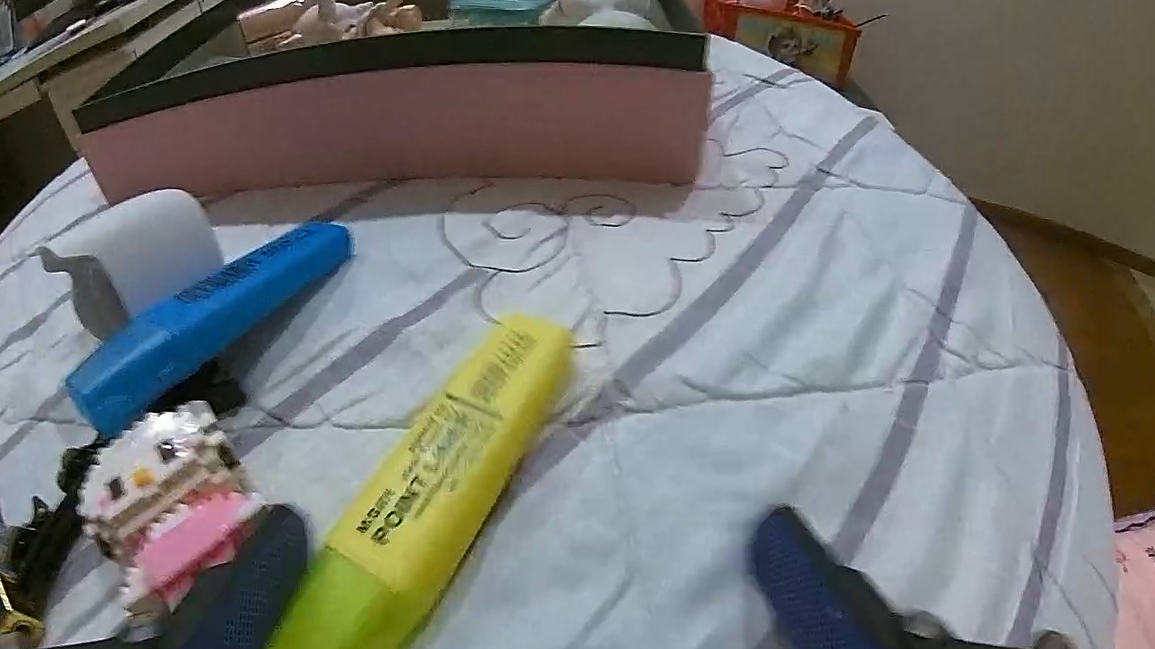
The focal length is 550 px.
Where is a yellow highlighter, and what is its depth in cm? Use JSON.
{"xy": [402, 537], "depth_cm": 9.9}
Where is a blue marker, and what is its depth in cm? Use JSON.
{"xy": [183, 332], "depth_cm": 11.9}
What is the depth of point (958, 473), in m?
0.107
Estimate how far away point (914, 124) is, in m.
1.158
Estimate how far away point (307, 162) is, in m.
0.193
